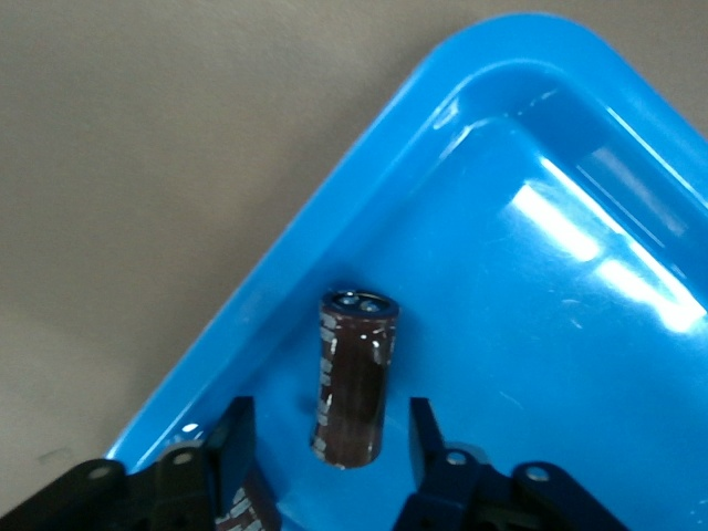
Input: Need depth of the capacitor @ 356,376 from the camera. [m]
Output: 0.145
Input: The blue tray @ 553,332 — depth? [m]
Output: 0.166
Input: What's the spatial distance between the capacitor @ 356,376 and the blue tray @ 553,332? [m]
Output: 0.080
Input: Which is nearer to the camera, would you say: the spot at pixel 42,319 or the spot at pixel 343,128?
Output: spot at pixel 343,128
Input: Need the farther of the spot at pixel 532,250 and the spot at pixel 91,445 from the camera.
Output: spot at pixel 91,445
Input: What's the z-distance of the spot at pixel 56,229 from the camera? [m]
Output: 0.177
Input: How much distance separates the camera from the spot at pixel 158,126? [m]
Output: 0.163
